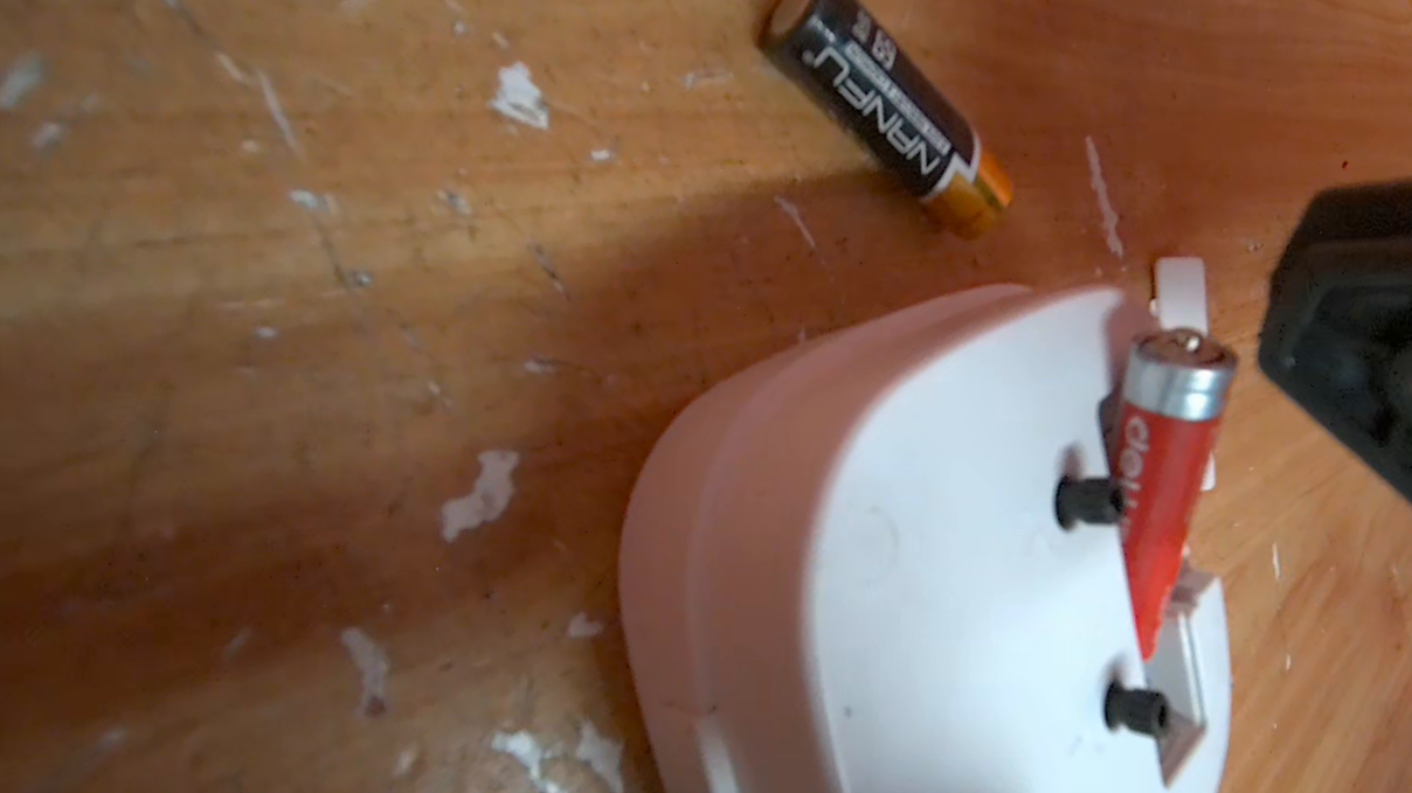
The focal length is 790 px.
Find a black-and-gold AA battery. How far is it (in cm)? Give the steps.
Position in the image: (836, 51)
Edges: (856, 137), (924, 76)
Size in pixels = sqrt((924 - 856)**2 + (137 - 76)**2) = 91 px
Real size ~ 1.3 cm
Distance = focal length * real size / size in pixels = 790 * 1.3 / 91 = 11.3 cm
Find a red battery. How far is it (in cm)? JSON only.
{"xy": [1178, 373], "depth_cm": 10.2}
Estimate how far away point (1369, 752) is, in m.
0.325
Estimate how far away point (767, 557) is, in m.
0.078
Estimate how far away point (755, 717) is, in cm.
8.1
